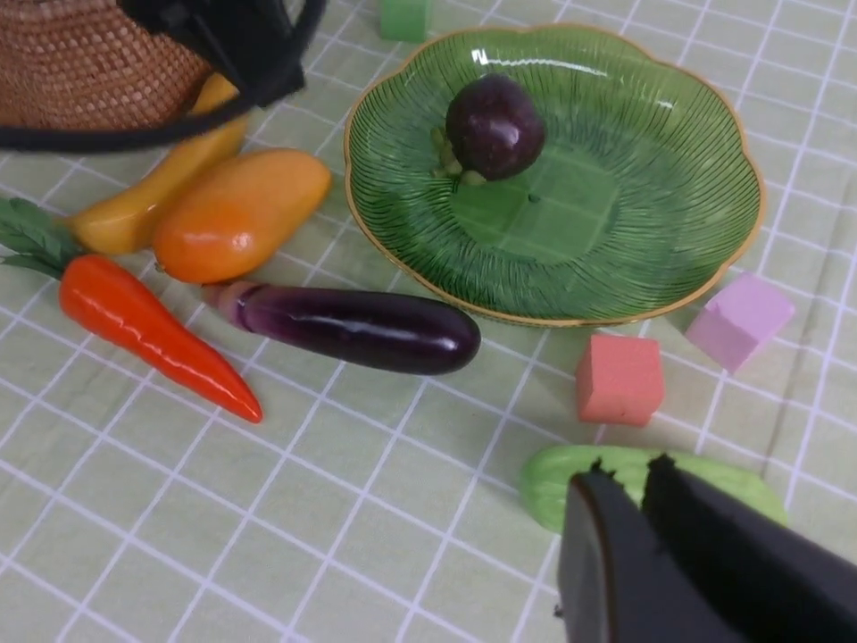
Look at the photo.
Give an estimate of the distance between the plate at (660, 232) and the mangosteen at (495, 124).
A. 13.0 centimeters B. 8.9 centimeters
A. 13.0 centimeters
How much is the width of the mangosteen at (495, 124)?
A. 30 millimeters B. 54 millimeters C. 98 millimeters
B. 54 millimeters
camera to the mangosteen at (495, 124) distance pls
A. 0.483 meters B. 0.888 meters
A. 0.483 meters
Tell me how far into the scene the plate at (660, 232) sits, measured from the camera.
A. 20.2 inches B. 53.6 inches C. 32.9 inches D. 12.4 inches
A. 20.2 inches
